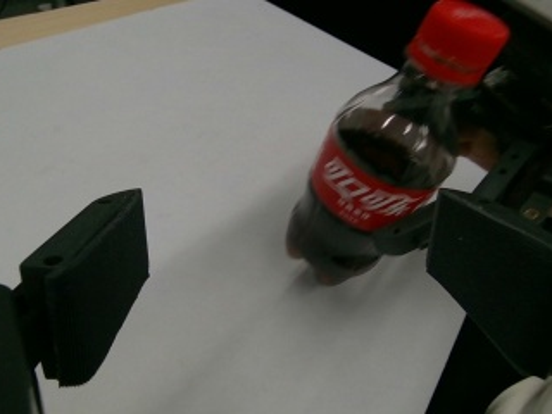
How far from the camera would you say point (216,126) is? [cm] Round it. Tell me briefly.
Roughly 36cm from the viewpoint.
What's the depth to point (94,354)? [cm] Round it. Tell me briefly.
7cm, roughly.
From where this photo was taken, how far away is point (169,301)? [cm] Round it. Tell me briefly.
Looks like 24cm.
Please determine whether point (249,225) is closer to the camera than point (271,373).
No.
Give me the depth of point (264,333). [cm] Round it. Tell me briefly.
24cm or so.
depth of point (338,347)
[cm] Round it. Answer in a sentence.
The depth is 25cm.
